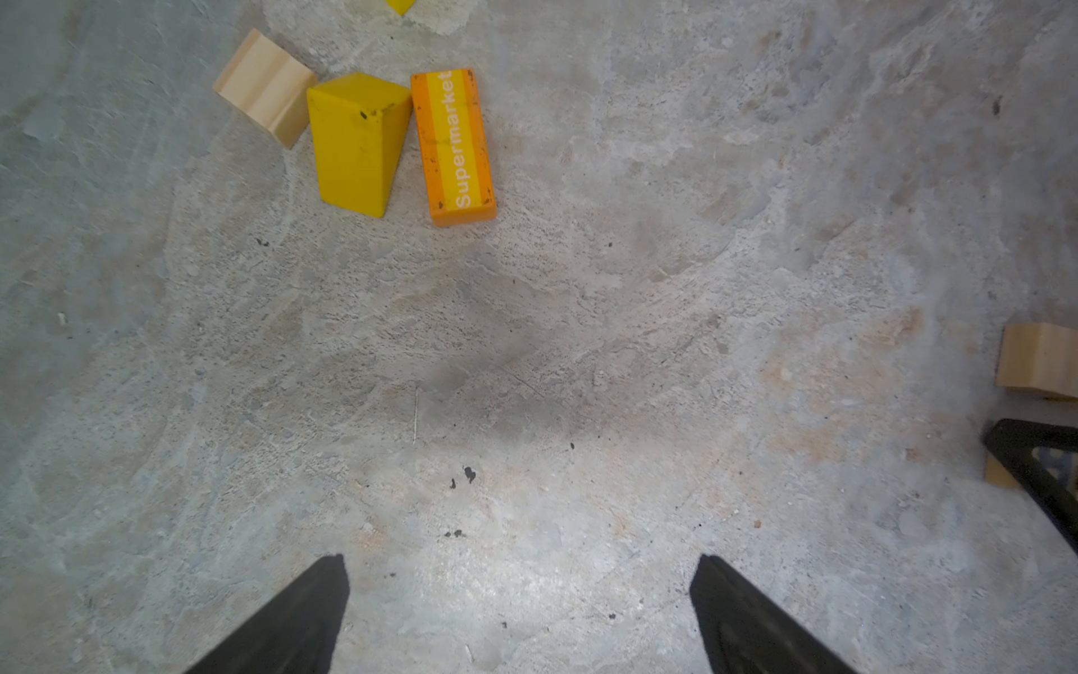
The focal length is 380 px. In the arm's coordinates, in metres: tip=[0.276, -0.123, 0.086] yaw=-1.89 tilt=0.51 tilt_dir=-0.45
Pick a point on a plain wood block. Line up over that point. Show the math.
Plain wood block: at (263, 87)
Going straight down, the gripper lands at: (504, 483)
Offset right in the image ~ -0.101 m
Offset up in the image ~ 0.160 m
Image right, in the arm's axes = (cos(yaw), sin(yaw)) = (cos(-1.89), sin(-1.89)) = (-0.314, -0.949)
Image up, in the arm's axes = (-sin(yaw), cos(yaw)) = (0.949, -0.314)
Move = offset right * image right + offset up * image up = -0.101 * (-0.314, -0.949) + 0.160 * (0.949, -0.314) = (0.184, 0.046) m
New position = tip + move = (0.276, -0.123) + (0.184, 0.046) = (0.460, -0.077) m
Distance to move = sqrt(0.184**2 + 0.046**2) = 0.190 m
Already lined up (within 0.02 m)? 0.190 >= 0.02, so no
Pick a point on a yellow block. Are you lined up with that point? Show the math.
Yellow block: at (355, 146)
Going straight down, the gripper lands at: (504, 483)
Offset right in the image ~ -0.062 m
Offset up in the image ~ 0.134 m
Image right, in the arm's axes = (cos(yaw), sin(yaw)) = (cos(-1.89), sin(-1.89)) = (-0.314, -0.949)
Image up, in the arm's axes = (-sin(yaw), cos(yaw)) = (0.949, -0.314)
Move = offset right * image right + offset up * image up = -0.062 * (-0.314, -0.949) + 0.134 * (0.949, -0.314) = (0.147, 0.017) m
New position = tip + move = (0.276, -0.123) + (0.147, 0.017) = (0.423, -0.106) m
Distance to move = sqrt(0.147**2 + 0.017**2) = 0.148 m
Lined up (within 0.02 m)? 0.148 >= 0.02, so no
